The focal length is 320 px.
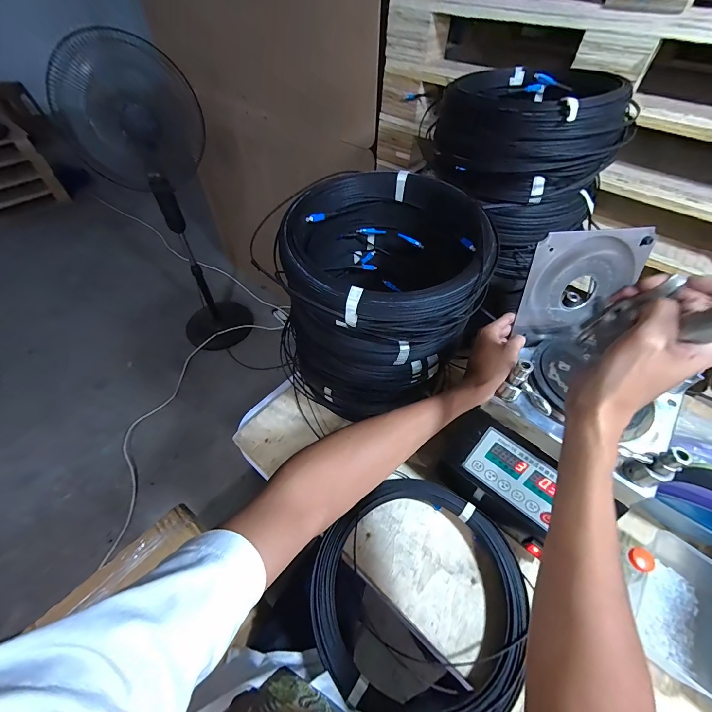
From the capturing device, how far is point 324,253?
1.929 feet

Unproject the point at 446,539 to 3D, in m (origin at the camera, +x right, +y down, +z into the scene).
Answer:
(0.157, 0.317, 0.556)

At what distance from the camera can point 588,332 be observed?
12.48 inches

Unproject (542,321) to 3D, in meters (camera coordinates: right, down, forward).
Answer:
(0.282, -0.053, 0.487)

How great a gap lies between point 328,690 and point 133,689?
342 millimetres

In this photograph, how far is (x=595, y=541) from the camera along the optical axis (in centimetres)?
24.9

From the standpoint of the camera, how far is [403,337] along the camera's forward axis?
43.4 cm

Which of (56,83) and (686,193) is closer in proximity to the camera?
(686,193)

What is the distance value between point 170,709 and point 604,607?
292 mm

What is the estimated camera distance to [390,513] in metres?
0.577

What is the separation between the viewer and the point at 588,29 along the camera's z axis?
2.006ft

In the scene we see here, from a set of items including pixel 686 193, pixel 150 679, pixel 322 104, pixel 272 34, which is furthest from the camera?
pixel 322 104

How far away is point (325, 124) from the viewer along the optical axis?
1.508 meters

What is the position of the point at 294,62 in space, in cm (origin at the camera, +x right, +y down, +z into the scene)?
(-25.7, -122.3, 134.0)

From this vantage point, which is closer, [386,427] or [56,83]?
[386,427]

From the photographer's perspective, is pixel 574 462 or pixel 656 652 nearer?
pixel 574 462

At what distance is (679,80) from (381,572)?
143.6cm

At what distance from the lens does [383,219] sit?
0.596 meters

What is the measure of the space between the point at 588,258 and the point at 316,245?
0.410 metres

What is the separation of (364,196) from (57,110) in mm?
1350

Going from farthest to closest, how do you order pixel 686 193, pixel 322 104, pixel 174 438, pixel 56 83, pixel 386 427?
pixel 174 438 > pixel 322 104 > pixel 56 83 > pixel 686 193 > pixel 386 427

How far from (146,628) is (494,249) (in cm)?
49.9

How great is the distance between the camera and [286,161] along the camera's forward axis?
1598 mm
